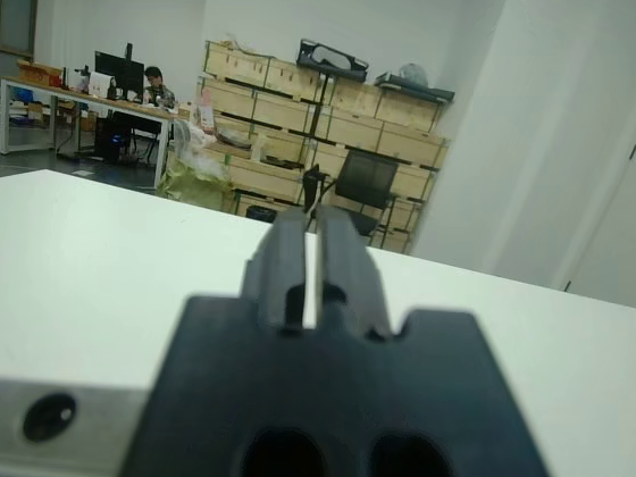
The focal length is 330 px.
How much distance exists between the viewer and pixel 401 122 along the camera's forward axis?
2.879 m

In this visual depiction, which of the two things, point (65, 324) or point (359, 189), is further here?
point (359, 189)

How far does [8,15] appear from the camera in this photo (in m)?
3.003

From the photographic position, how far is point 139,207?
1.826 feet

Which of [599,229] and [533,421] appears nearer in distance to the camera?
[533,421]

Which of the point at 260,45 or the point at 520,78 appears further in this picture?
the point at 260,45

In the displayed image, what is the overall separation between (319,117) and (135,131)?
2.088 meters

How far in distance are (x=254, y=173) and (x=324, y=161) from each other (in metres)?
0.554

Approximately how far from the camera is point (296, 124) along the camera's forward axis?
2792 mm

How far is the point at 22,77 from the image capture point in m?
2.560

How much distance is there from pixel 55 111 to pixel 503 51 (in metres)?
3.969

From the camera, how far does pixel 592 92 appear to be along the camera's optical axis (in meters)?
2.358

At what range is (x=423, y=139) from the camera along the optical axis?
106.53 inches

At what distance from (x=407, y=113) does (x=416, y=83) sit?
0.760 ft

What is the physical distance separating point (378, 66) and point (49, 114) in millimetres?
3486

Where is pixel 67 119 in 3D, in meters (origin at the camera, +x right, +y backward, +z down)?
(-2.675, -3.491, -1.269)

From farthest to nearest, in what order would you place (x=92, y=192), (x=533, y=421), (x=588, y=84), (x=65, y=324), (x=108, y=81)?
(x=108, y=81)
(x=588, y=84)
(x=92, y=192)
(x=533, y=421)
(x=65, y=324)

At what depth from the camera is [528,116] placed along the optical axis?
242.9 centimetres

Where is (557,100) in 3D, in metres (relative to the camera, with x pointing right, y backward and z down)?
(1.677, -2.388, -0.970)

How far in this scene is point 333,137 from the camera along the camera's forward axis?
2683 millimetres

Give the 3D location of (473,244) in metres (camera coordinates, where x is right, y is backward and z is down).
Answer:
(1.230, -2.698, 0.050)

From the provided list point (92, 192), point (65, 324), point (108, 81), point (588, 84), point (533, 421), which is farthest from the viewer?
point (108, 81)

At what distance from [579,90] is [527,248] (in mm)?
1165
